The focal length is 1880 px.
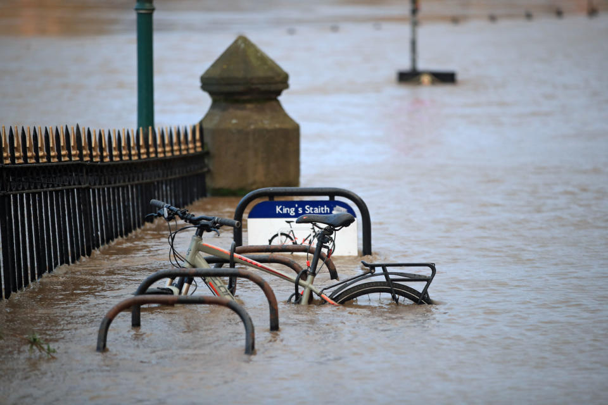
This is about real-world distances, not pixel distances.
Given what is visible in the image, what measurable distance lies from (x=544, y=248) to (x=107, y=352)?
7162 mm

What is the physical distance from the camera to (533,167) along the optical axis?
28.8 m

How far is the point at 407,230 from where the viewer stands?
19.8 metres

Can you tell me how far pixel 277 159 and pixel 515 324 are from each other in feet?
37.0

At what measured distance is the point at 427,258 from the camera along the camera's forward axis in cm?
1719

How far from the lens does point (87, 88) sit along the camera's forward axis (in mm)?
54781

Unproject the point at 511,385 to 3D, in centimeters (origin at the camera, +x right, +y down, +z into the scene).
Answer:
(116, 103, 1055)

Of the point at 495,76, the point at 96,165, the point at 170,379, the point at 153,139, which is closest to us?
the point at 170,379

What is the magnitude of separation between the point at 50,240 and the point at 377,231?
16.0 feet

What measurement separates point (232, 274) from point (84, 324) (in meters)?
1.37

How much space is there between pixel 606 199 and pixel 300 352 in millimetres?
11949

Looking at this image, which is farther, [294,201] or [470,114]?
[470,114]

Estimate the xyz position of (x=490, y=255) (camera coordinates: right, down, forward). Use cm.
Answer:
(172, 49, 1737)

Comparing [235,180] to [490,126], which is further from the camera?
[490,126]

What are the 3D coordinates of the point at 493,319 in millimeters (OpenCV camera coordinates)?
(1322, 817, 13164)

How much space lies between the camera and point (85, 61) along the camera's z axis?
71687mm

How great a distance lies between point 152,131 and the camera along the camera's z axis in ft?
70.5

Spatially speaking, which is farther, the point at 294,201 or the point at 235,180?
the point at 235,180

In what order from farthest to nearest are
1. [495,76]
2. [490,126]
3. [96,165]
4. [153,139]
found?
1. [495,76]
2. [490,126]
3. [153,139]
4. [96,165]

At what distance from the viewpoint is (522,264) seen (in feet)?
54.3

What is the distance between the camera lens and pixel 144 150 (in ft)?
68.0

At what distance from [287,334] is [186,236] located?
7.37m

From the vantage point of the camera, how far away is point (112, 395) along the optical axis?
10258 millimetres
